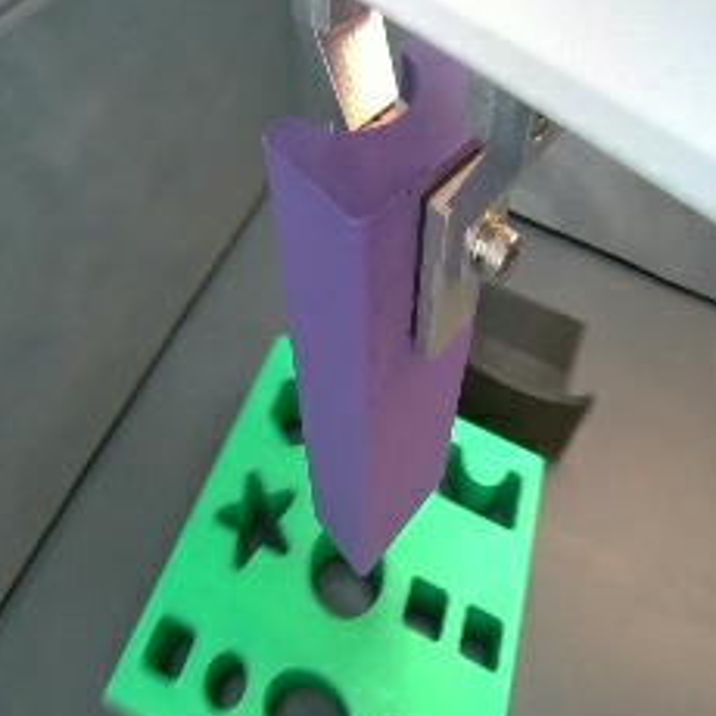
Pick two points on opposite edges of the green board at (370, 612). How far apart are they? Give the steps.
Physical span ≈ 22.5 cm
Opposite edges: (187, 526), (508, 677)
Span in pixels = √((508 - 187)² + (677 - 526)²) = 355 px
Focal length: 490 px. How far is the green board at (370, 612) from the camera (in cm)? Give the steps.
Depth = focal length × physical span / span in pixels = 490 × 22.5 / 355 = 31.1 cm
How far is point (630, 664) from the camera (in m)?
0.366
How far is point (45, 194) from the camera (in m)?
0.306
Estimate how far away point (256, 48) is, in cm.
48.2
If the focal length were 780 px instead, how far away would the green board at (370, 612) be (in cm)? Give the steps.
Depth = focal length × physical span / span in pixels = 780 × 22.5 / 355 = 49.4 cm
